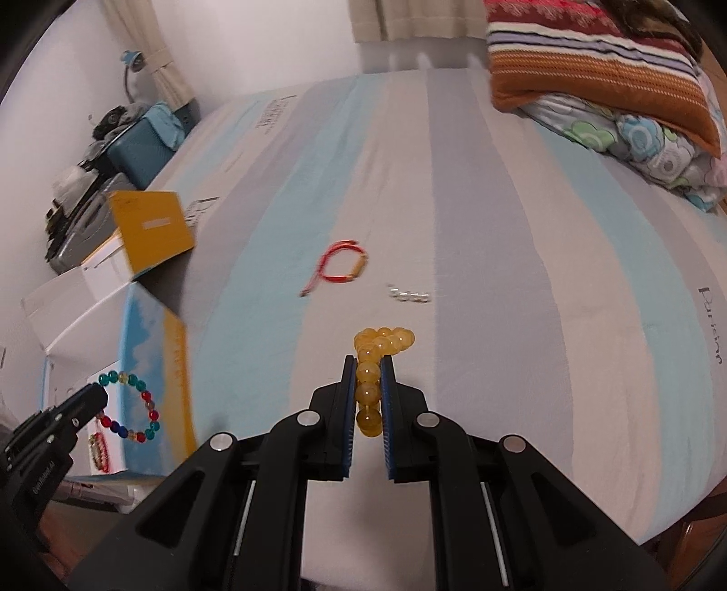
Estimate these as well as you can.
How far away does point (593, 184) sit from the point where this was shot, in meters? 0.401 meters
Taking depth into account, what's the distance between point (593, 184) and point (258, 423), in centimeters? 69.3 centimeters
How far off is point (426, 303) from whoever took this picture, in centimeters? 31.3 centimeters
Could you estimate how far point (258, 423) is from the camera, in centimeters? 26.5 centimeters
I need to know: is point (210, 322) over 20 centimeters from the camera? Yes
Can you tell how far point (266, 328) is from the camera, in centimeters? 32.8 centimeters
